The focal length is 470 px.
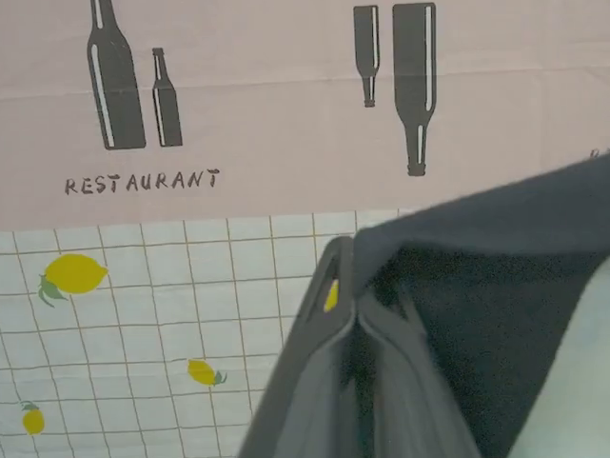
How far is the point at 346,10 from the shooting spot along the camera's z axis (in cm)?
48.5

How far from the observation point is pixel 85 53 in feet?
1.654

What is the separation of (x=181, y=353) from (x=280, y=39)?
15.59 inches

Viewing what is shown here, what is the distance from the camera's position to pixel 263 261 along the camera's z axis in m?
0.564

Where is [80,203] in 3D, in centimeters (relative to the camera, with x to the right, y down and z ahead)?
(-25.7, -3.0, 55.0)

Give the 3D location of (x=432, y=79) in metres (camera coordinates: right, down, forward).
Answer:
(0.139, -0.165, 0.501)

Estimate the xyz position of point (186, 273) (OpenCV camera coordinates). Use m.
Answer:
(-0.142, 0.053, 0.572)

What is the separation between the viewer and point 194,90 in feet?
1.680

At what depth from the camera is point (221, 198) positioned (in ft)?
1.786

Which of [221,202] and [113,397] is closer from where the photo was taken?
[221,202]

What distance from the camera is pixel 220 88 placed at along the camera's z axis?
20.08 inches

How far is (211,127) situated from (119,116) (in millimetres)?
100

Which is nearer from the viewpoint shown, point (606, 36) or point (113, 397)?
point (606, 36)

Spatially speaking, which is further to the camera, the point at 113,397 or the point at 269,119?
the point at 113,397

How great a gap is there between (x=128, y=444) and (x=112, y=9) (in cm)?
54.3

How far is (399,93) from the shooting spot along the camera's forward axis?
50.6 cm

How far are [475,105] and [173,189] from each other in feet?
1.159

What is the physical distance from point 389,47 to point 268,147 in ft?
0.559

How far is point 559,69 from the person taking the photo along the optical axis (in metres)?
0.492

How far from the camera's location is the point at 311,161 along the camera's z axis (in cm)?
53.0

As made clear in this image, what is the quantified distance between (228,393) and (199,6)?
0.464 metres
